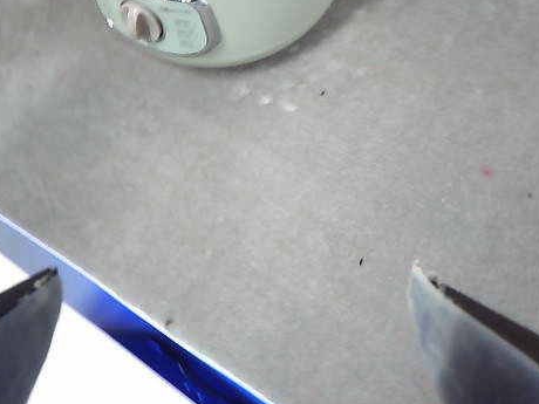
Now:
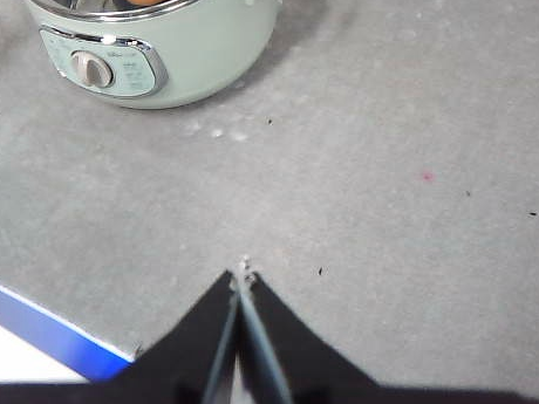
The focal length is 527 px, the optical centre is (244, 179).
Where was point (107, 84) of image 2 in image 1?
[156, 39]
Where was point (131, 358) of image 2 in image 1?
[162, 328]
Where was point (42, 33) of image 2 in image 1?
out of view
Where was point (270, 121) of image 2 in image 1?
[323, 92]
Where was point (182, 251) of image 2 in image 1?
[219, 223]
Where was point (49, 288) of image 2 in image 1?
[83, 246]
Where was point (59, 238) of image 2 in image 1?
[95, 195]
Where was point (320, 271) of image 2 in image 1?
[361, 261]
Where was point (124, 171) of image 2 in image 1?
[166, 131]
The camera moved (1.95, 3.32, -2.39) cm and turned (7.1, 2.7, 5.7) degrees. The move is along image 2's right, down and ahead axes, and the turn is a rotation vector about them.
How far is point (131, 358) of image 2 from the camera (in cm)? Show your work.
Match in image 1: (162, 328)
Lens distortion: small
With the camera's turn undone = (162, 328) rotated by (-7.1, -2.7, -5.7) degrees = (151, 412)
Shift in y = 412 - 358 = 54 px
Pixels from centre = 412 - 179 = 233 px
Depth = (focal length × move down - pixels from centre × move ahead) / shift = (527 × 3.32 - 233 × (-2.39)) / 54 = (1749.64 - (-556.87)) / 54 = 2306.51 / 54 = 42.7 cm
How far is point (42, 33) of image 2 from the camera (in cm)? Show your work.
Match in image 1: out of view, so can't triangulate
Depth by eye ≈ 48.1 cm
